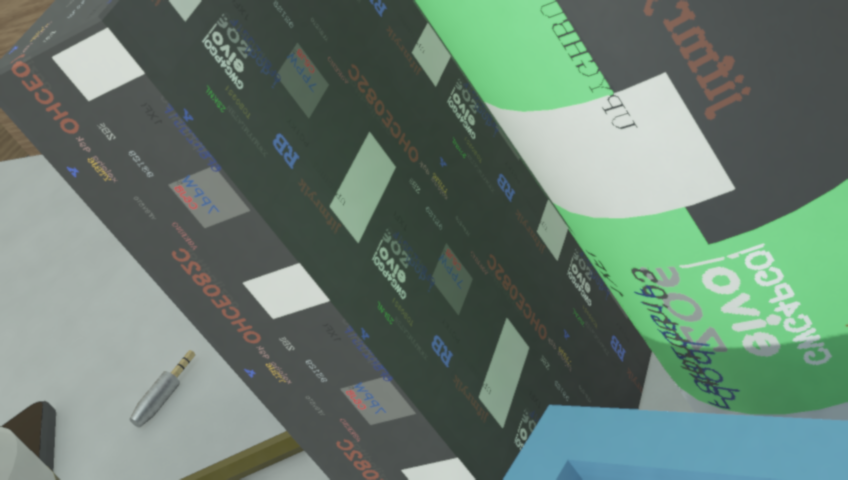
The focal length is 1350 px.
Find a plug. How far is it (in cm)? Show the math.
Position in the image: (159, 392)
Edge pixels: (133, 424), (192, 351)
Size in pixels = sqrt((192 - 133)^2 + (424 - 351)^2) = 94 px
Actual size ≈ 3.8 cm
Distance from the camera = focal length * actual size / size in pixels = 1350 * 3.8 / 94 = 54.6 cm
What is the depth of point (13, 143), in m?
4.076
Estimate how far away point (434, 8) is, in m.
0.244
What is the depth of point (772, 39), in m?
0.226
